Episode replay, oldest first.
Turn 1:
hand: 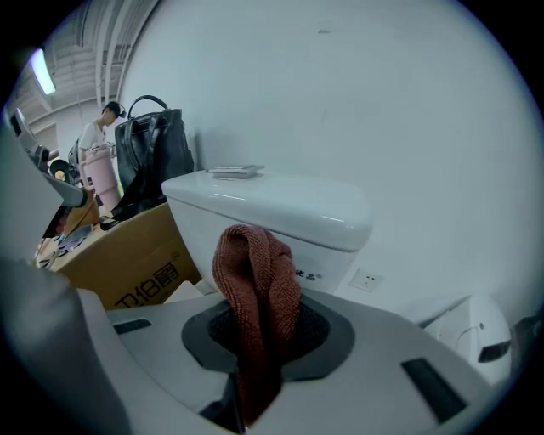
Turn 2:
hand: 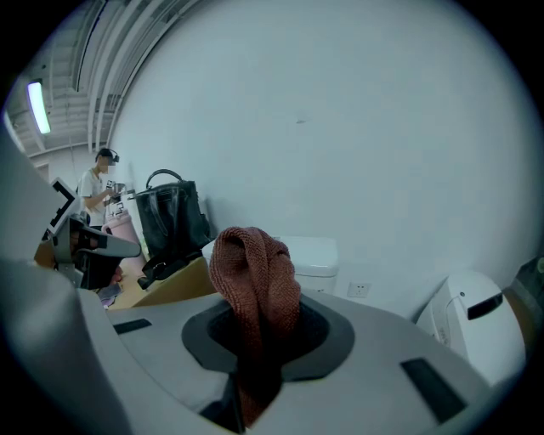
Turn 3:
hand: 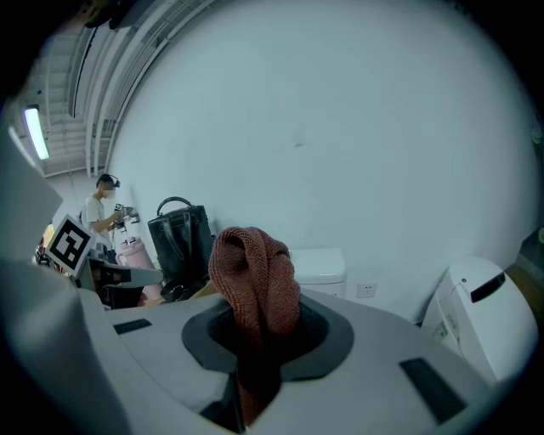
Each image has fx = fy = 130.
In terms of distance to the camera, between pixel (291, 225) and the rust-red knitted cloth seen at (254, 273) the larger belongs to pixel (291, 225).
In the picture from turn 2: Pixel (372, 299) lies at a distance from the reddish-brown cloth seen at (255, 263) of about 61.1 cm.
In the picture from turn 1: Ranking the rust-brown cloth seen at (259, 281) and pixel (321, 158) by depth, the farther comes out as pixel (321, 158).
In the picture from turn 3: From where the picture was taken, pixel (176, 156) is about 62.0 cm away.
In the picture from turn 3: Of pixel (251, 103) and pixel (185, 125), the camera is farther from pixel (185, 125).
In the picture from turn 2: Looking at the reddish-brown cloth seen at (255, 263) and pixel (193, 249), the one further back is pixel (193, 249).
